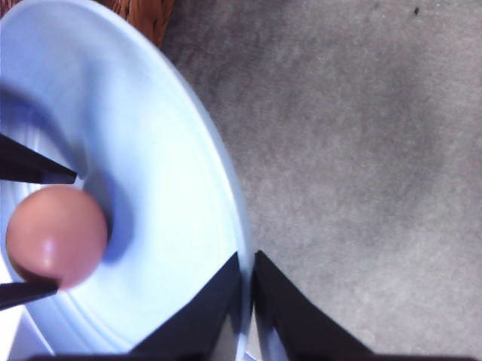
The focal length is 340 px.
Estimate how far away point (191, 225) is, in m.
0.147
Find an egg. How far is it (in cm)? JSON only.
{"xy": [56, 237], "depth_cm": 16.2}
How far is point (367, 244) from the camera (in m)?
0.215
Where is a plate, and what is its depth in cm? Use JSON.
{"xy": [116, 116], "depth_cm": 15.8}
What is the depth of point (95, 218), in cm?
17.7
